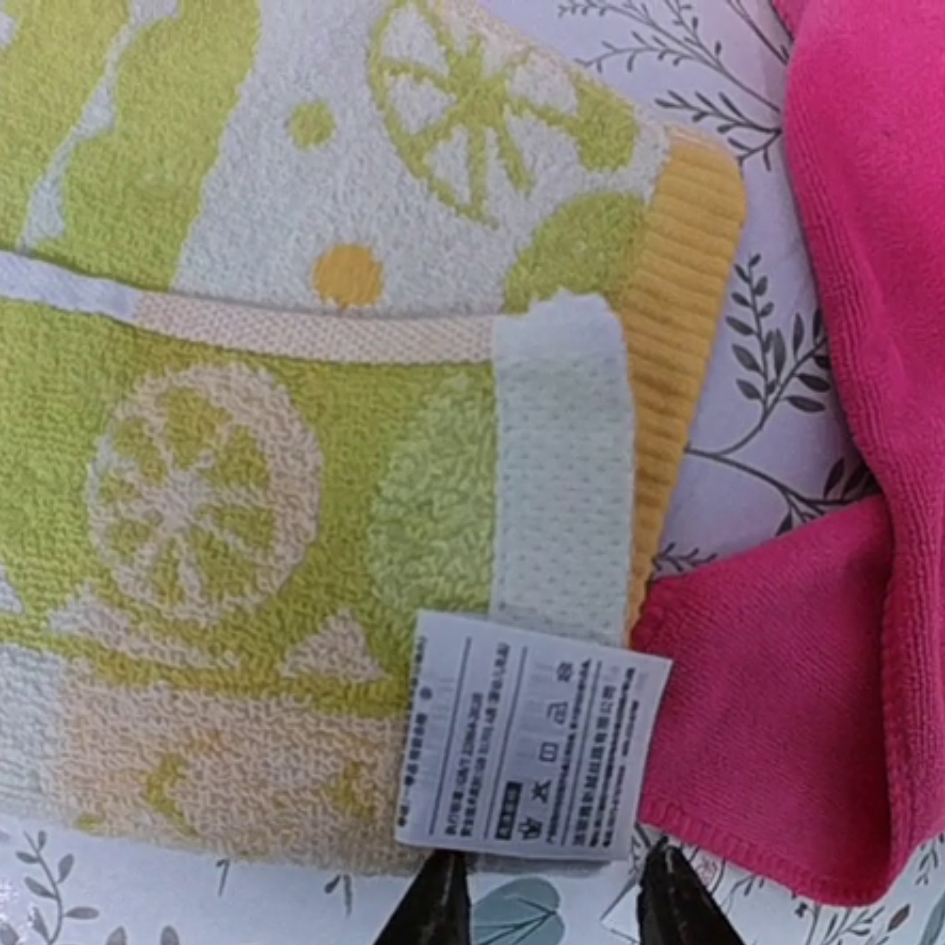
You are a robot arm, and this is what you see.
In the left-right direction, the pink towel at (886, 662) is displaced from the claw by 3 inches to the right.
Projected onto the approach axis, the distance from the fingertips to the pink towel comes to 2 inches.
